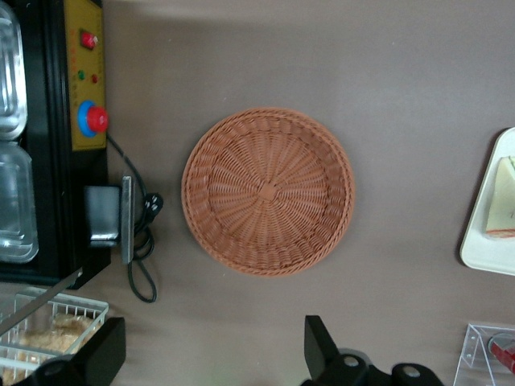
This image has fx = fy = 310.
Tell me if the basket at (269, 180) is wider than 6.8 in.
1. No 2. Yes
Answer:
2
